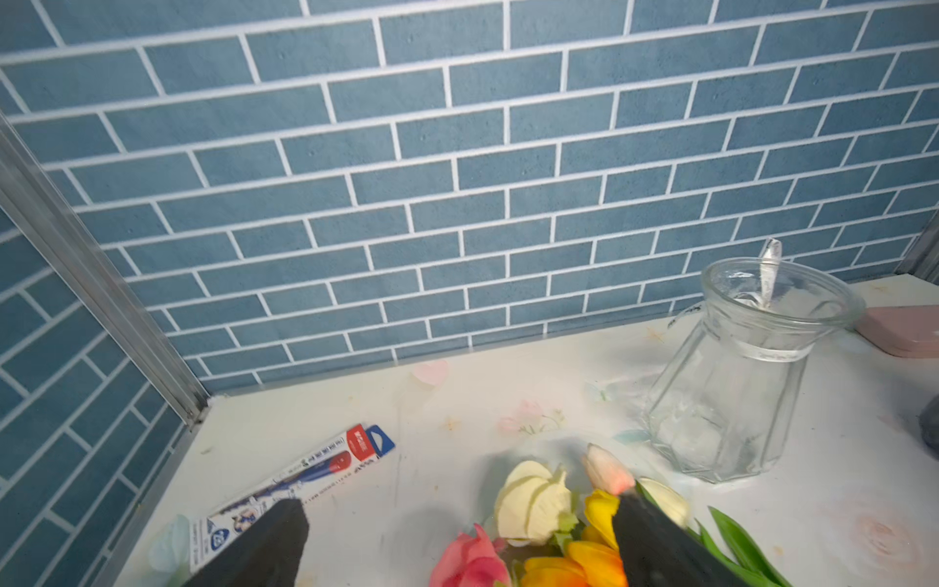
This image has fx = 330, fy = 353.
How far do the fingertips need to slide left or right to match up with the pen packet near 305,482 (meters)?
left 0.164 m
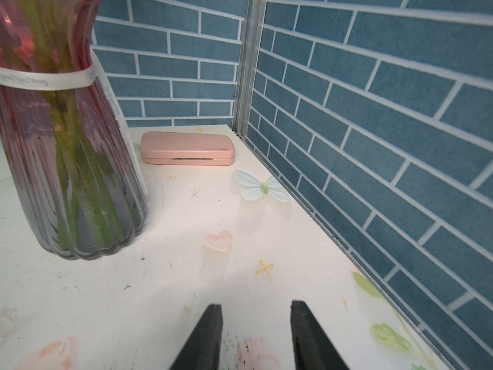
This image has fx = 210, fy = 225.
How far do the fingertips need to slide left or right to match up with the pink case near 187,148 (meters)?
left 0.120 m
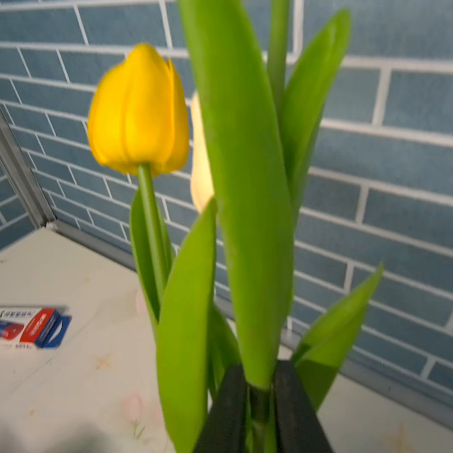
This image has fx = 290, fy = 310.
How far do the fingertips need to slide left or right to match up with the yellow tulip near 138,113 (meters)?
left 0.041 m
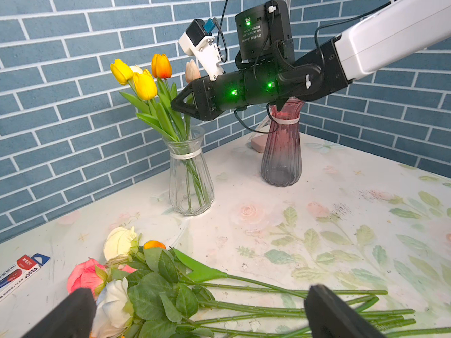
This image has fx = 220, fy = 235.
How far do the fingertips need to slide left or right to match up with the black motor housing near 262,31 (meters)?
right 0.088 m
